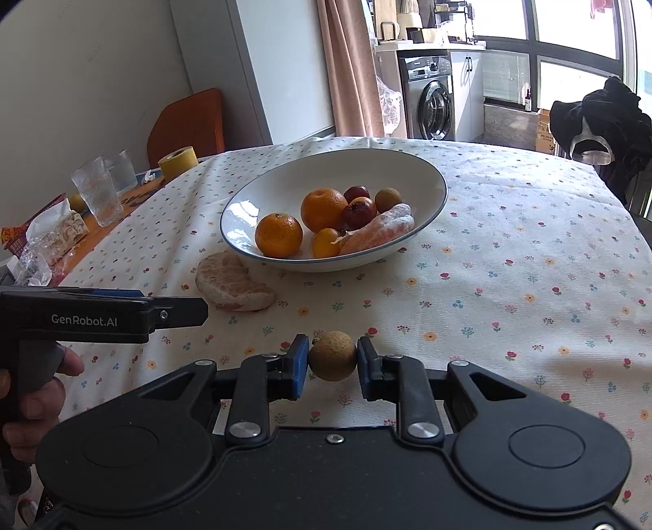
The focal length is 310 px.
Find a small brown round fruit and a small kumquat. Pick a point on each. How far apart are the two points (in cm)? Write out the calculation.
Small brown round fruit: pixel (332, 356), depth ≈ 12.1 cm
Small kumquat: pixel (325, 244), depth ≈ 22.9 cm
Difference across the image ≈ 5.5 cm
Depth difference = 22.9 - 12.1 = 10.8 cm
Total distance = √(difference across the image² + depth difference²) = √(5.5² + 10.8²) = 12.1 cm
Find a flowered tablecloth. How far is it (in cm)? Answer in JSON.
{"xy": [509, 285], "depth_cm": 19.4}
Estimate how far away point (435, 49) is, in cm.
142.5
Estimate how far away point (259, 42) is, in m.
0.796
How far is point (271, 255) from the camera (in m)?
0.242
